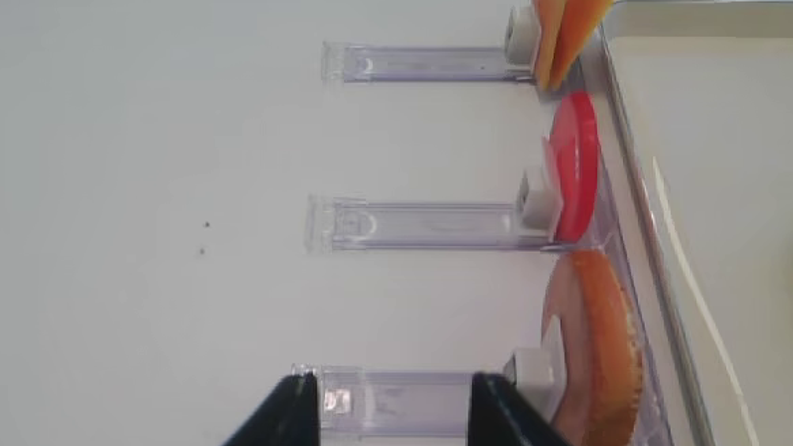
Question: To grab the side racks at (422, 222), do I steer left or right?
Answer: It's right for the side racks at (422, 222).

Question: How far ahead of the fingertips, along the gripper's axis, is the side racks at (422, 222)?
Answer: 0.277 metres ahead.

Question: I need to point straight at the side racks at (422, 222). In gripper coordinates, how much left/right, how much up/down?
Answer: Go 0.022 metres right and 0.063 metres down.

